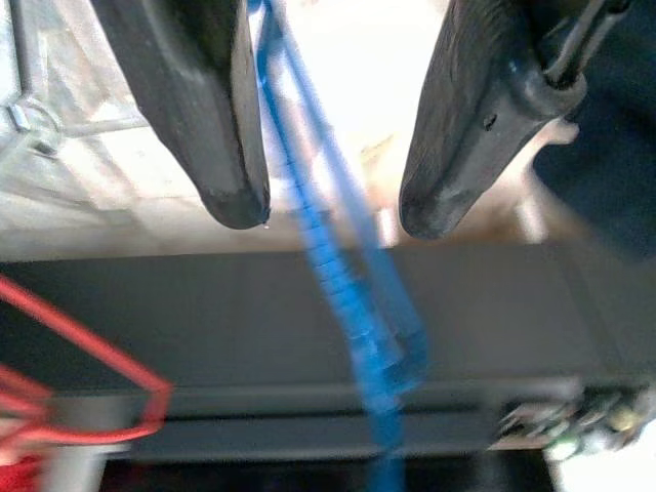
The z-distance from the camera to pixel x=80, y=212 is 100.4 cm.
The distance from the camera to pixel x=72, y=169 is 91.5 cm.
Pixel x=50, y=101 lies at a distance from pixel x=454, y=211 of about 96.4 cm.
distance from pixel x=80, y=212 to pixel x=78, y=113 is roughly 27.7 cm
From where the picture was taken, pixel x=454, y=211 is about 8.4 cm away.
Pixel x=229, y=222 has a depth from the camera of 9.2 cm.
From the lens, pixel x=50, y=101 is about 80.5 cm away.
